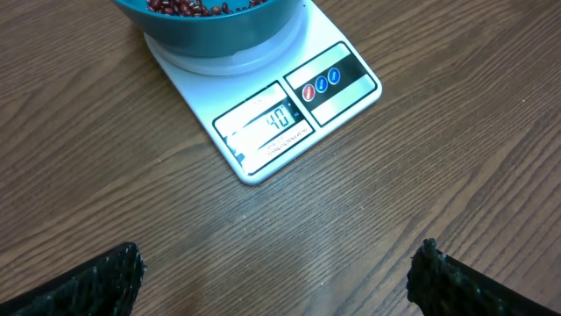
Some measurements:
**Question:** you're the gripper. is the blue bowl near (203, 36) less than 4.1 inches from your fingertips?
**Answer:** nope

**Question:** What's the approach distance from the fingertips to the white scale near (272, 96) (inches)? Leave out the unit.
**Answer:** 6.7

**Question:** How much higher or lower than the tool line is the white scale near (272, 96), as seen by the wrist camera (inches)?
**Answer:** up by 0.5

**Question:** Estimate how far the white scale near (272, 96) sits to the left or right of the gripper tips. (Unit: inches)
**Answer:** left by 0.3

